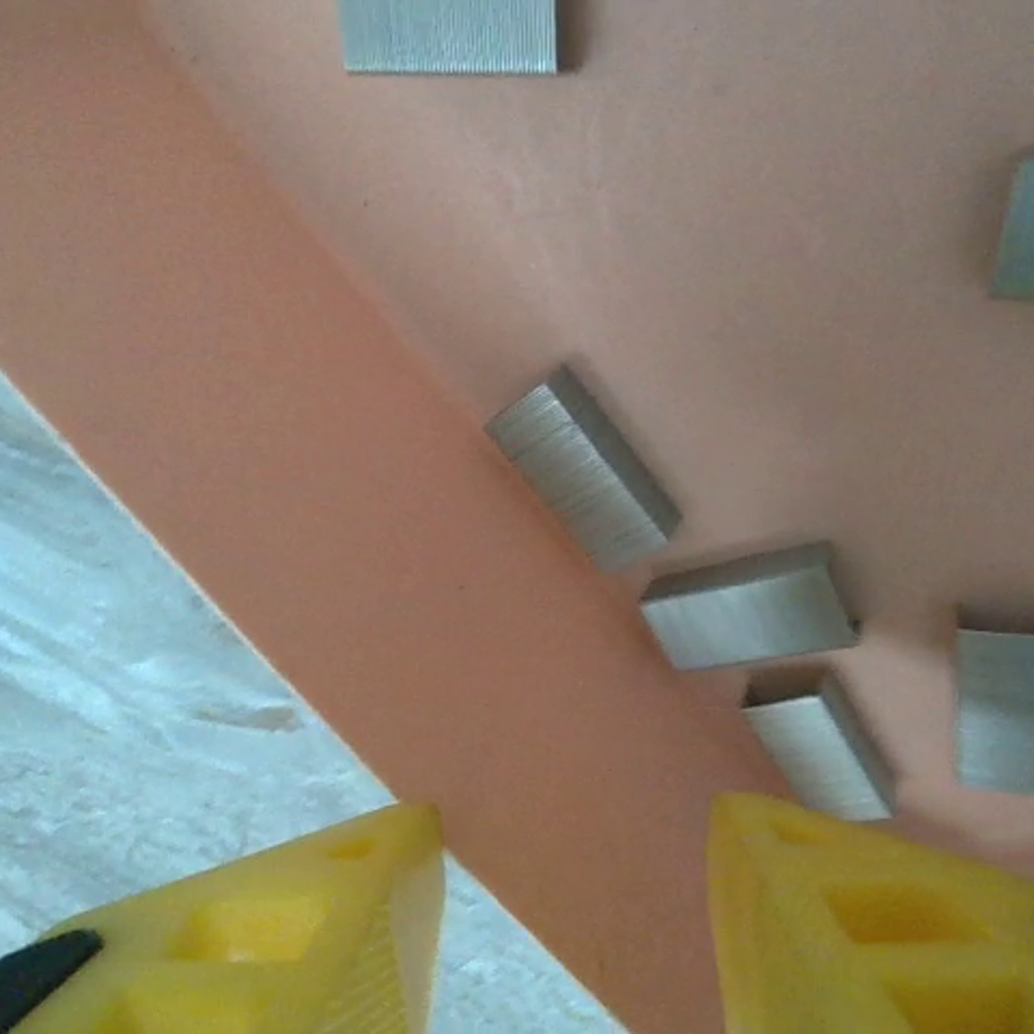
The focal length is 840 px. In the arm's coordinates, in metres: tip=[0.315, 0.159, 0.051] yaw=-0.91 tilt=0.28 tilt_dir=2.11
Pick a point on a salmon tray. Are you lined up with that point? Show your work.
Salmon tray: pixel (304, 388)
Spot straight below the gripper: (623, 703)
Offset right in the picture: about -0.041 m
Offset up in the picture: about 0.043 m
Picture right, in the arm's axes = (cos(yaw), sin(yaw)) = (cos(-0.91), sin(-0.91)) = (0.614, -0.790)
Picture up, in the arm's axes = (-sin(yaw), cos(yaw)) = (0.790, 0.614)
Move = offset right * picture right + offset up * picture up = -0.041 * (0.614, -0.790) + 0.043 * (0.790, 0.614) = (0.009, 0.059) m
Target = tip + move = (0.315, 0.159) + (0.009, 0.059) = (0.324, 0.218) m
Distance to move = sqrt(0.009^2 + 0.059^2) = 0.060 m
Lined up (within 0.02 m)? 0.060 >= 0.02, so no
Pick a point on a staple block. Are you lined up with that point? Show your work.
Staple block: pixel (821, 744)
Spot straight below the gripper: (623, 703)
Offset right in the picture: about 0.027 m
Offset up in the picture: about -0.009 m
Picture right, in the arm's axes = (cos(yaw), sin(yaw)) = (cos(-0.91), sin(-0.91)) = (0.614, -0.790)
Picture up, in the arm's axes = (-sin(yaw), cos(yaw)) = (0.790, 0.614)
Move = offset right * picture right + offset up * picture up = 0.027 * (0.614, -0.790) + (-0.009) * (0.790, 0.614) = (0.009, -0.027) m
Target = tip + move = (0.315, 0.159) + (0.009, -0.027) = (0.324, 0.132) m
Distance to move = sqrt(0.009^2 + (-0.027)^2) = 0.028 m
Lined up (within 0.02 m)? 0.028 >= 0.02, so no
